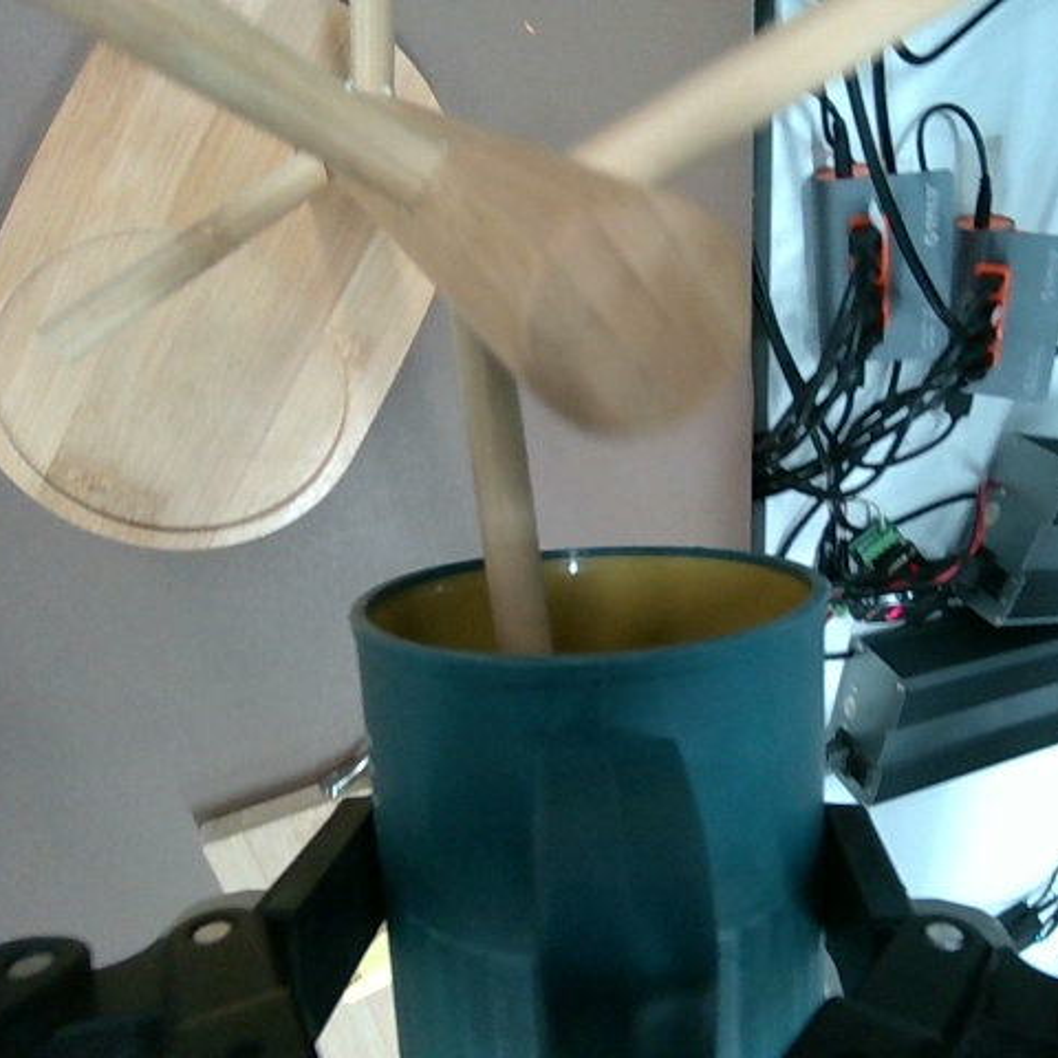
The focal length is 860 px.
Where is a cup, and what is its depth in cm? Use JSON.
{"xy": [585, 774], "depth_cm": 10.0}
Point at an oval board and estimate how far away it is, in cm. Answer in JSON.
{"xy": [190, 333], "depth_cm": 31.6}
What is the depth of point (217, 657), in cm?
39.4
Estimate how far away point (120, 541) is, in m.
0.351
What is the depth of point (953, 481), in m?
0.566
